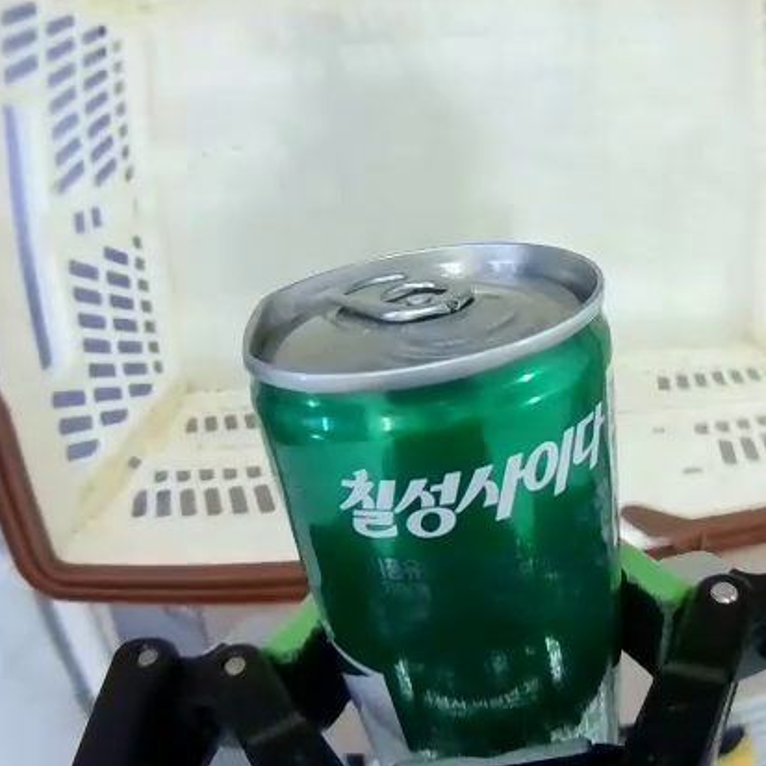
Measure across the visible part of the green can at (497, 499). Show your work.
Actual size ≈ 5.0 cm
Endpoints: (289, 522), (615, 486)
Size in the image = √((615 − 289)² + (522 − 486)²) = 328 px
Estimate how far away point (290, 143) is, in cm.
36.5
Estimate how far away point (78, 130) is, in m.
0.267
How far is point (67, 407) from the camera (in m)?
0.247
